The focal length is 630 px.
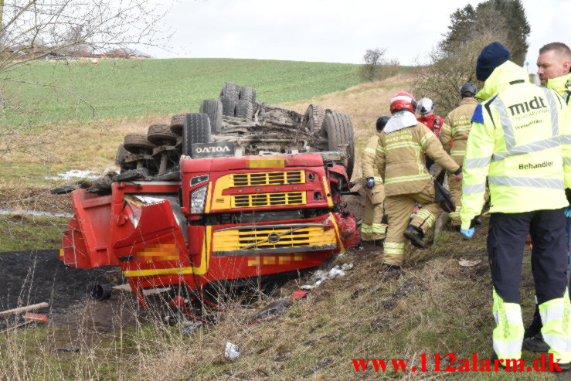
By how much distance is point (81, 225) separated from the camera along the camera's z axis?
8.12 m

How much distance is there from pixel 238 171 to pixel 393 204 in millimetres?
1706

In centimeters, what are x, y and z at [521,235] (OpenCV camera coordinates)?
(128, 24, 341)

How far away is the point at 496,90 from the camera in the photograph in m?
3.58

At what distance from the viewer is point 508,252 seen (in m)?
3.42

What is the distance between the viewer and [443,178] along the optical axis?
784cm

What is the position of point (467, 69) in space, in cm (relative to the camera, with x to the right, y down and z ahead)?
(523, -348, 1803)

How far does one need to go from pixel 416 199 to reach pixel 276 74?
150 feet

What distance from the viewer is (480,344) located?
3842 millimetres

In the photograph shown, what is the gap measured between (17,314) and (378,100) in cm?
2830

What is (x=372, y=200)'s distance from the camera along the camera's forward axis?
727 centimetres

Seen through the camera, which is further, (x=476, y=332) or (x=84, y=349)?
(x=84, y=349)

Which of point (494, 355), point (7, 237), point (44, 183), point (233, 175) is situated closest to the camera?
point (494, 355)

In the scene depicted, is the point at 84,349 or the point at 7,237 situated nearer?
the point at 84,349

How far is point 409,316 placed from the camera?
4.45 m

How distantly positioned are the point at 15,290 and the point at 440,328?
575 centimetres

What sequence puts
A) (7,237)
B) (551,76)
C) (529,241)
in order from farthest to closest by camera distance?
(7,237) → (529,241) → (551,76)

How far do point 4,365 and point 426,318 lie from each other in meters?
3.07

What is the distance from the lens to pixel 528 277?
4.69 meters

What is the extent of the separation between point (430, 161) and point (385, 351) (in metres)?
4.28

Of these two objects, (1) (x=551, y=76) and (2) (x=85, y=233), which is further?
(2) (x=85, y=233)

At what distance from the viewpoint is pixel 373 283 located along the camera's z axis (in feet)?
18.7

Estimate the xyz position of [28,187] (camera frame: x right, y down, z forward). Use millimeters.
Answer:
(-5561, -67, 13641)
